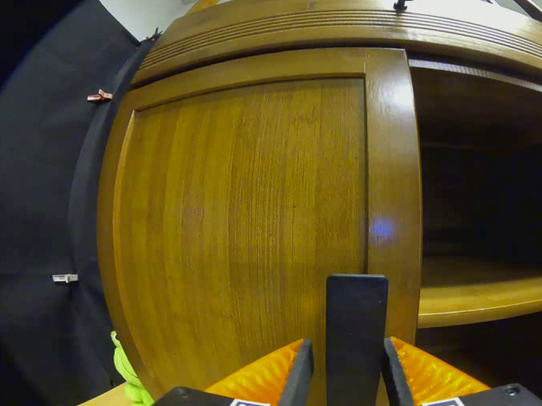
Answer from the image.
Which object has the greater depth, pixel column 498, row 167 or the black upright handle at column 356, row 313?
Pixel column 498, row 167.

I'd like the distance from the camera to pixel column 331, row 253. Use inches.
6.1 inches.

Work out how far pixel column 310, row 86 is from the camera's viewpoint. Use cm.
17.0 centimetres.

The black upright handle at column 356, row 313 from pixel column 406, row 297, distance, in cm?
5.1 centimetres.

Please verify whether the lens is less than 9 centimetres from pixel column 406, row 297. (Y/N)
N.

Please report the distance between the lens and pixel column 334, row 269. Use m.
0.154 metres.

